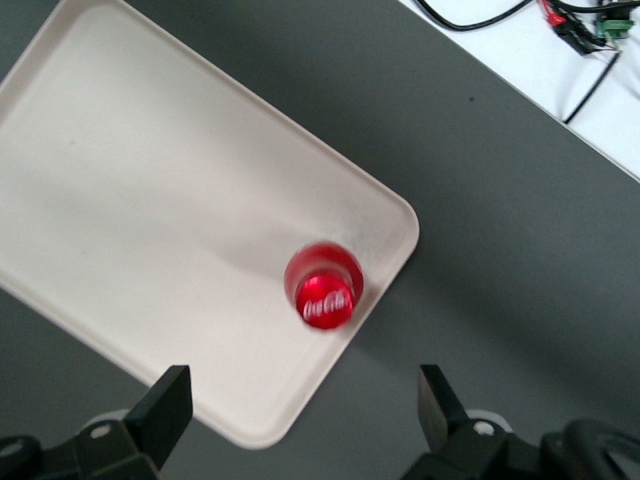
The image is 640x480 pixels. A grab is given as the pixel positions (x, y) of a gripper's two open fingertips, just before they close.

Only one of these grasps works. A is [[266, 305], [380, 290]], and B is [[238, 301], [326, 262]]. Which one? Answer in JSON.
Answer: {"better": "A", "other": "finger_hits_object"}

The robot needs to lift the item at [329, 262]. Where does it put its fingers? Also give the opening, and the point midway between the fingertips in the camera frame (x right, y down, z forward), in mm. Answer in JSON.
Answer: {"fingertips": [[280, 308], [366, 266]], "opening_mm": 63, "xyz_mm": [-1, 31, 255]}

